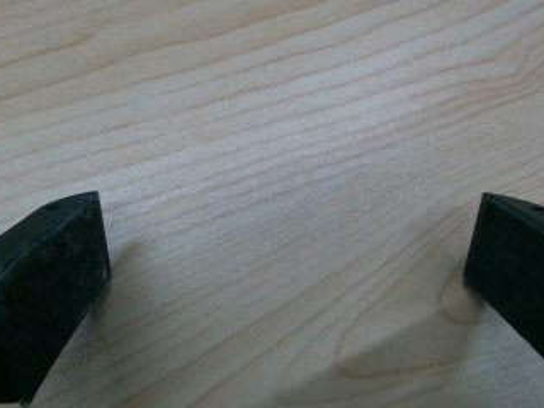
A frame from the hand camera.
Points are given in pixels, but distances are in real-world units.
<question>What distance separates point column 94, row 327 from point column 12, row 123?</question>
<answer>about 7.1 cm</answer>
<question>Is point column 97, row 53 nearer the camera than point column 153, row 225 is?</question>
<answer>no</answer>
<question>If you measured straight from point column 337, row 264 to point column 153, row 225 with a ruler, what would you get?</question>
<answer>about 5.1 cm</answer>
<question>In this picture, how far from the camera is point column 94, row 327?</question>
<answer>about 8.9 cm</answer>
